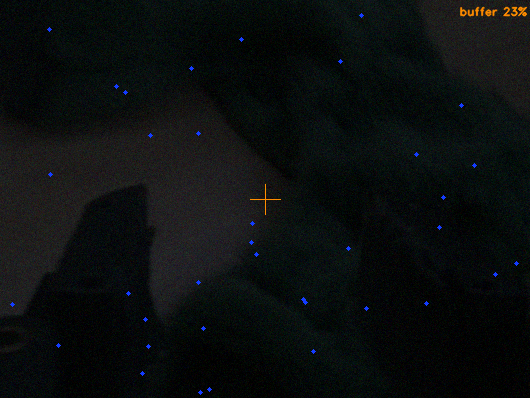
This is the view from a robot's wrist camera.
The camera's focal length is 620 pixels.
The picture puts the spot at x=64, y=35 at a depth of 16.1 centimeters.
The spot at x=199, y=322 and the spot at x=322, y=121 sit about 7.5 centimeters from each other.
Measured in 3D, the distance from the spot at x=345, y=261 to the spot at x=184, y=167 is 5.7 centimeters.
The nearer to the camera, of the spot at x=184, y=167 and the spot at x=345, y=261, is the spot at x=345, y=261.
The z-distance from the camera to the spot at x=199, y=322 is 12.7 centimeters.
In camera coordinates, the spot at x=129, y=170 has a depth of 16.9 centimeters.
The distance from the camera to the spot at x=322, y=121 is 17.8 centimeters.
